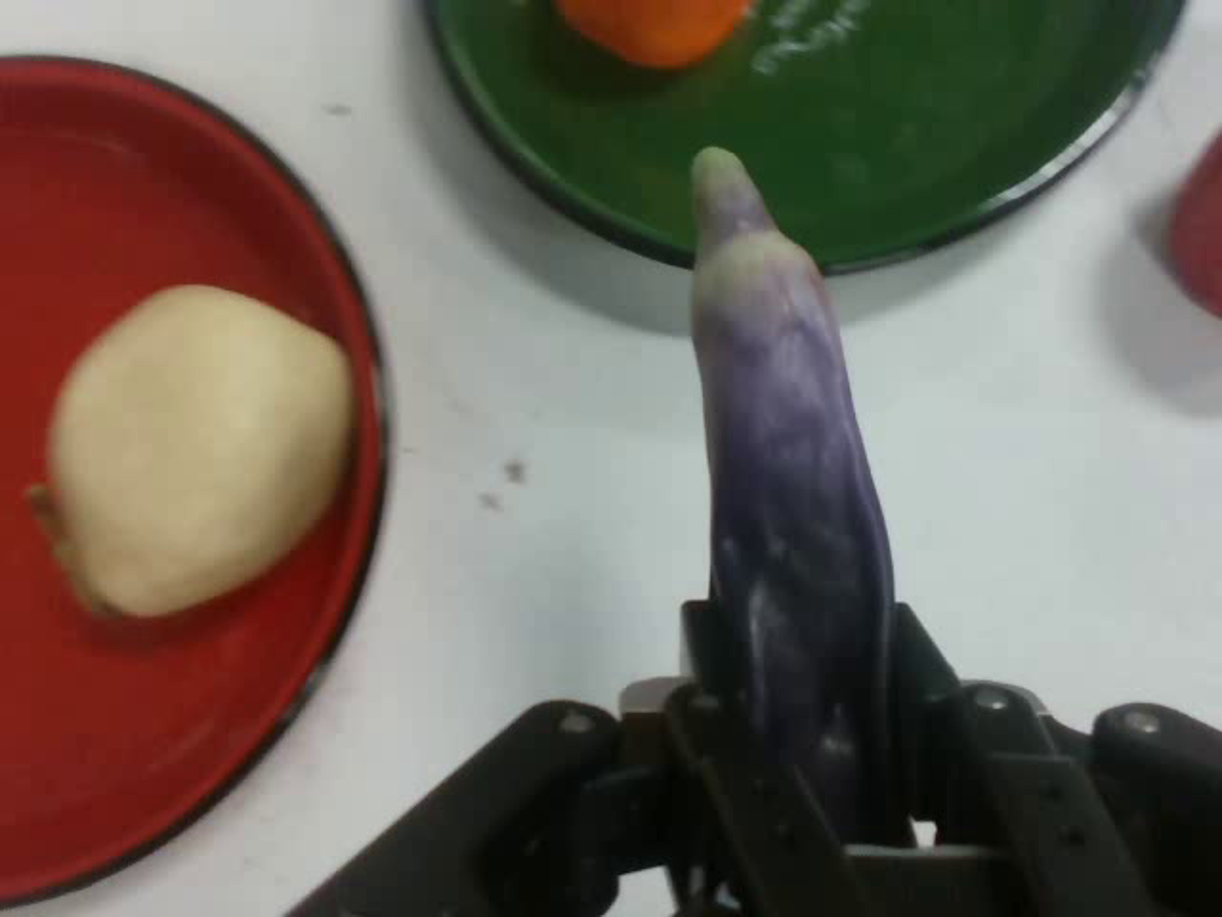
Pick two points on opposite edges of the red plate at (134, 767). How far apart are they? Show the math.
True size: about 20.2 cm
Opposite edges: (194, 100), (194, 818)
Size in the image = 818 - 100 = 718 px
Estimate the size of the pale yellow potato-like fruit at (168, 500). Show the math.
True size: about 8.9 cm
Opposite edges: (112, 613), (266, 304)
Size in the image = sqrt((266 - 112)^2 + (613 - 304)^2) = 345 px
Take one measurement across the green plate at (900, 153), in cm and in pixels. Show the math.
True size: about 17.3 cm
Opposite edges: (484, 136), (1104, 136)
Size in the image = 1104 - 484 = 620 px
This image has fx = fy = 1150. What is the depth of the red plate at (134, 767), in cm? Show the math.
Distance from the camera = focal length * true size / size in the image = 1150 * 20.2 / 718 = 32.4 cm
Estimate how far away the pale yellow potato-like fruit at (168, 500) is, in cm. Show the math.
Distance from the camera = focal length * true size / size in the image = 1150 * 8.9 / 345 = 29.7 cm
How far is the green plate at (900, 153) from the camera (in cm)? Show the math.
Distance from the camera = focal length * true size / size in the image = 1150 * 17.3 / 620 = 32.1 cm
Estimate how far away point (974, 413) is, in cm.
33.7
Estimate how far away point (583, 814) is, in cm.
12.7
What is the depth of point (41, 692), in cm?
34.0
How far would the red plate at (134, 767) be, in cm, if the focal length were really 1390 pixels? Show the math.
Distance from the camera = focal length * true size / size in the image = 1390 * 20.2 / 718 = 39.1 cm
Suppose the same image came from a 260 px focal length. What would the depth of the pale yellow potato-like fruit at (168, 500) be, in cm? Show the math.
Distance from the camera = focal length * true size / size in the image = 260 * 8.9 / 345 = 6.7 cm
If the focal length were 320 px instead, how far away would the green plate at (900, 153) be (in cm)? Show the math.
Distance from the camera = focal length * true size / size in the image = 320 * 17.3 / 620 = 8.9 cm
